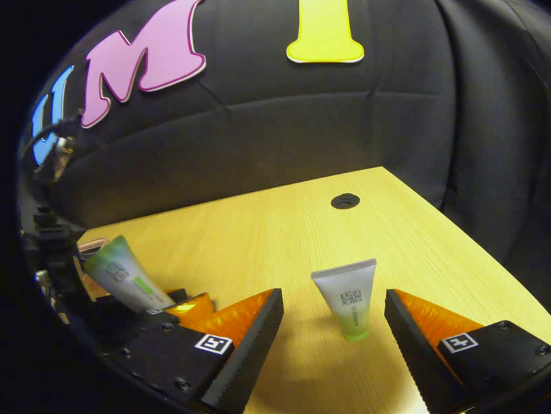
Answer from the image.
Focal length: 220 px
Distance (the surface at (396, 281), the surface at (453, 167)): 514 millimeters
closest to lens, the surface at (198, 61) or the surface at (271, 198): the surface at (198, 61)
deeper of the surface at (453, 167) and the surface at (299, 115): the surface at (453, 167)
